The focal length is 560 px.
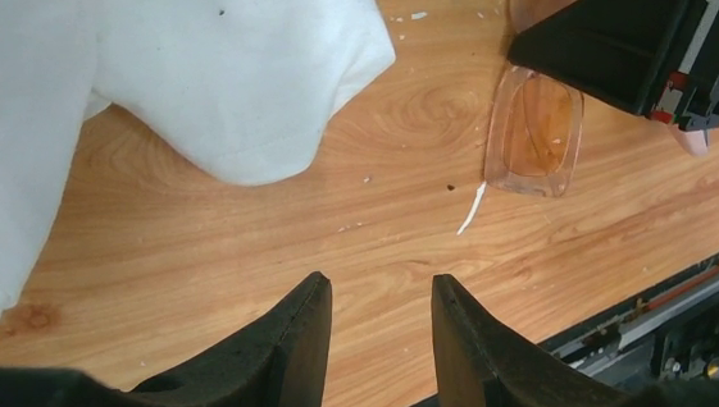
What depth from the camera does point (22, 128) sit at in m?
0.147

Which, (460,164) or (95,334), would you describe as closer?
(95,334)

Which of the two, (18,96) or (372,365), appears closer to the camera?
(18,96)

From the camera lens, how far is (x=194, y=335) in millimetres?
234

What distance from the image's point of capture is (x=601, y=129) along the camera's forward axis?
347 millimetres

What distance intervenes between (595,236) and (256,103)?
0.894 ft

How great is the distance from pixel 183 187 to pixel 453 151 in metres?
0.136

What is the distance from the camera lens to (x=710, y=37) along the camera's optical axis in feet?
0.633

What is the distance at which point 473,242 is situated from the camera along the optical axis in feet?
1.017

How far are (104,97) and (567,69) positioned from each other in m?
0.196

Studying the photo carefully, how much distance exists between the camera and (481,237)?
1.021ft

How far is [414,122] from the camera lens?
26.7 cm

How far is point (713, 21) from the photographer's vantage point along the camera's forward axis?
19.7 centimetres

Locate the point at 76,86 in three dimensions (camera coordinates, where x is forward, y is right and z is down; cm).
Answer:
(15.3, -7.7, -3.2)

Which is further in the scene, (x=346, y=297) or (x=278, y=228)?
(x=346, y=297)

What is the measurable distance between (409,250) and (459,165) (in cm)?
5.1

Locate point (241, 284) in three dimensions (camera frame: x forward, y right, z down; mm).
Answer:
(239, -50, 35)

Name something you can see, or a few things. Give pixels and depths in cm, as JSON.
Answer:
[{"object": "lenses", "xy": [535, 131], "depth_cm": 31.4}]
